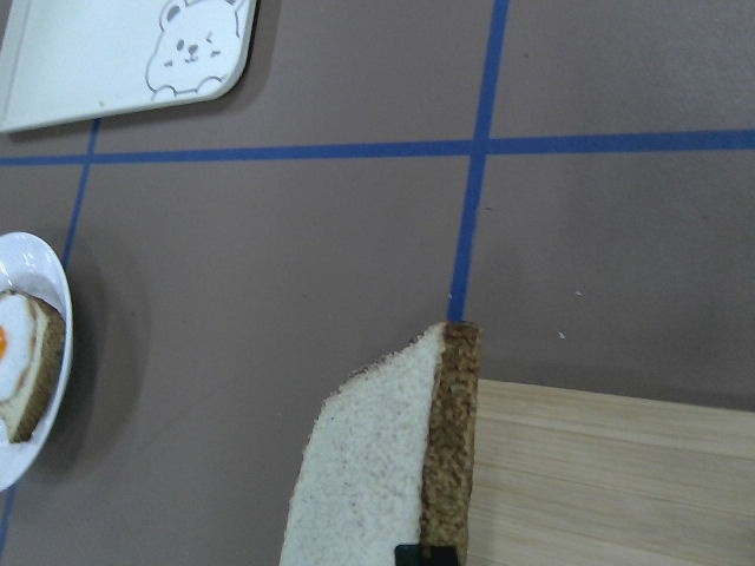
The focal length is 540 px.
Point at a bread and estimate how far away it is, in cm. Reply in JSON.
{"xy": [32, 329], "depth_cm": 45.4}
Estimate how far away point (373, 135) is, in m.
0.373
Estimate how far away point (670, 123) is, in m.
0.287
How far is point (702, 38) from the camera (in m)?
0.288
